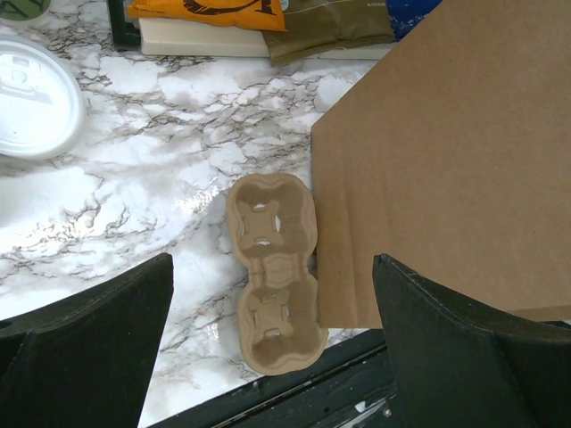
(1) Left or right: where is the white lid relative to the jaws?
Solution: left
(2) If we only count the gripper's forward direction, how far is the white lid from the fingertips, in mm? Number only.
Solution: 176
